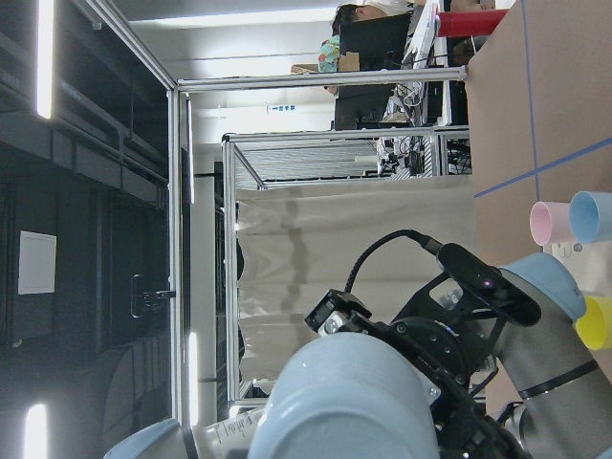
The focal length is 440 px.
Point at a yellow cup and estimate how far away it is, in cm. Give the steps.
Position in the image: (594, 327)
Endpoints: (593, 296), (593, 349)
Apparent span = 349 - 296 = 53 px
Physical span: about 7.4 cm
Distance from the camera = focal length * physical span / apparent span = 440 * 7.4 / 53 = 61.4 cm
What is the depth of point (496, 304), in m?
0.381
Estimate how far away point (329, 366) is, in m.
0.231
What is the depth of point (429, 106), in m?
2.072
